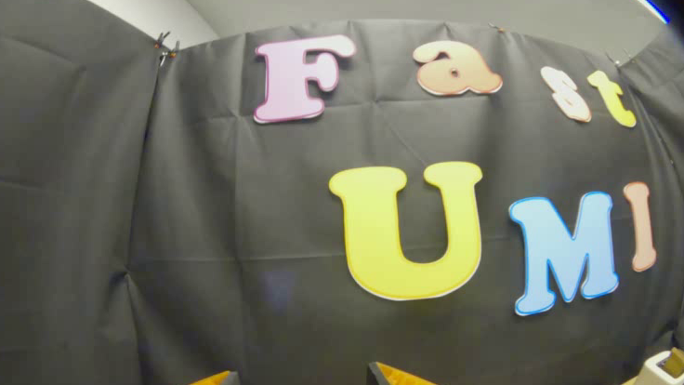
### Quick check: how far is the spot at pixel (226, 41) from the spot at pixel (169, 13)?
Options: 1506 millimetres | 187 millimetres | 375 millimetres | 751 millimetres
1506 millimetres

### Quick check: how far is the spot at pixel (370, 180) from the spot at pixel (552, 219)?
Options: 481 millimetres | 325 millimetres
481 millimetres

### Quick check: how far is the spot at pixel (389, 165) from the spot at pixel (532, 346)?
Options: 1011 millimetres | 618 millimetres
618 millimetres

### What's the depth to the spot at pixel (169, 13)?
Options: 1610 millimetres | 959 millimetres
1610 millimetres

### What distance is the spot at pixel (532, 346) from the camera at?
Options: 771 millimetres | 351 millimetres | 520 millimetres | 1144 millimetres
520 millimetres

